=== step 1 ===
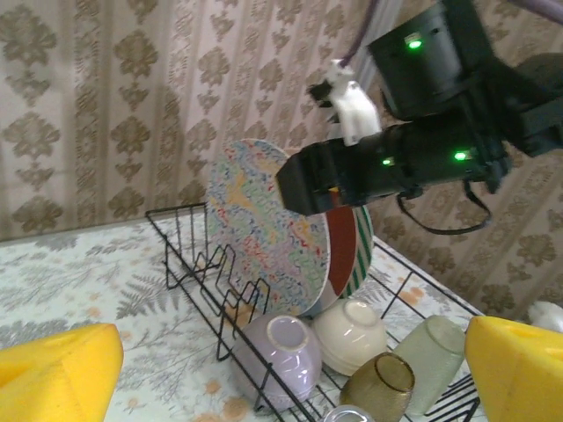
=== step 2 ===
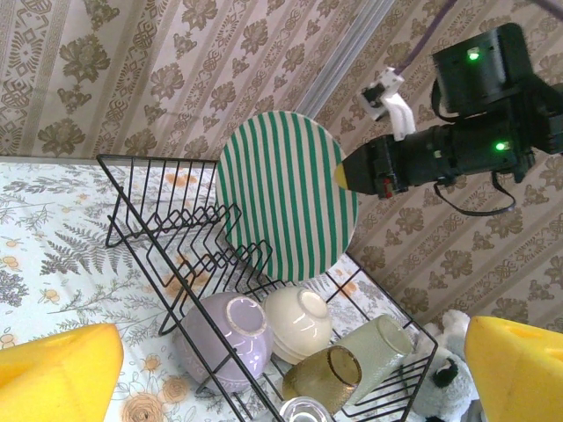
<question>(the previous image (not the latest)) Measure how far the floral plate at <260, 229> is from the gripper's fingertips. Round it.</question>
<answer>16 inches</answer>
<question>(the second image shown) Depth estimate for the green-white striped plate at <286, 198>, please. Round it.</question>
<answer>20 inches</answer>
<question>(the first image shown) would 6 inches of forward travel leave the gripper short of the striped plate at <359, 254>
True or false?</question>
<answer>true</answer>
